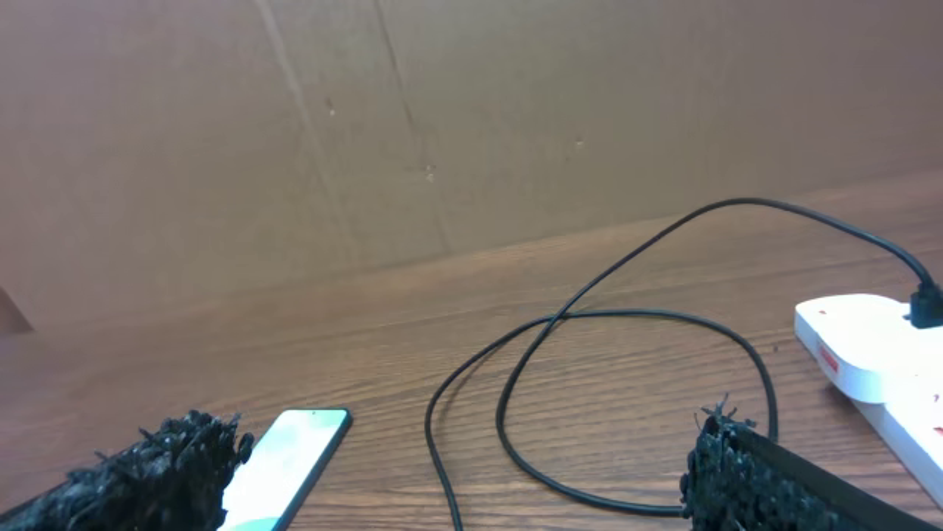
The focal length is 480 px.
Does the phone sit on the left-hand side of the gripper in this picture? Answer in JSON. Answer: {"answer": true}
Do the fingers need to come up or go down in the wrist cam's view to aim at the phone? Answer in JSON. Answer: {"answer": "down"}
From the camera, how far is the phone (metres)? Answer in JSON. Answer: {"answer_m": 0.352}
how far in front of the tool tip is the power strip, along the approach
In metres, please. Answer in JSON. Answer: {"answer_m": 0.139}
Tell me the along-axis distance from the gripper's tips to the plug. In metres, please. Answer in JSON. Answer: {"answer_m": 0.146}
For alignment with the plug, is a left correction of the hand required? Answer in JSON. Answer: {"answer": false}
